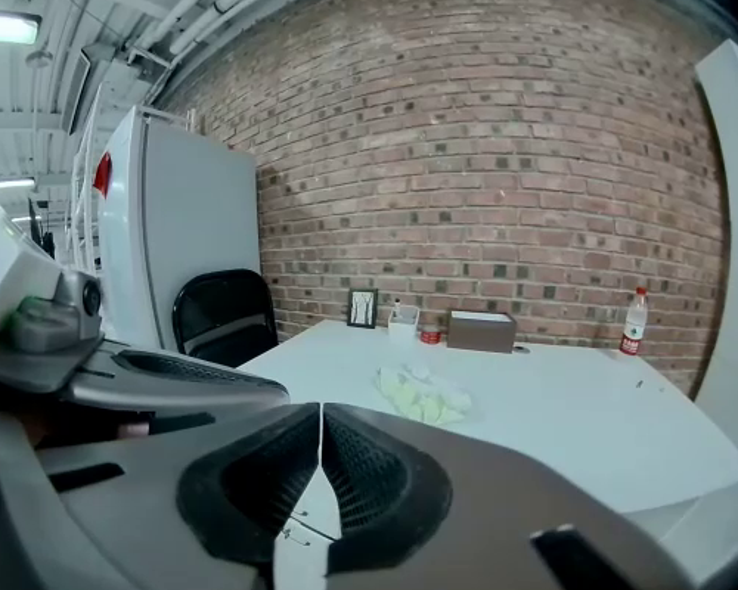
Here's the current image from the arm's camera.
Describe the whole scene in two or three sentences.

A gripper with dark, textured fingertips is in front of a white table set against a brick wall. On the table are a crumpled pale green cloth, a small framed picture, a white container, a red item, a brown box and a bottle with a red cap. A black chair and a tall pale cabinet or fridge stand to the left, with pipes and lights overhead.

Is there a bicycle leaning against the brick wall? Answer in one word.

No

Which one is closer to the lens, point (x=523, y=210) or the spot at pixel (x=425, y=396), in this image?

spot at pixel (x=425, y=396)

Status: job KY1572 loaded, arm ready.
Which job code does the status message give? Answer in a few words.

KY1572

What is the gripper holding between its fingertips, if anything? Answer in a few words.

Nothing

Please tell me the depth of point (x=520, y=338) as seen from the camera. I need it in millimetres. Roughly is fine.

720

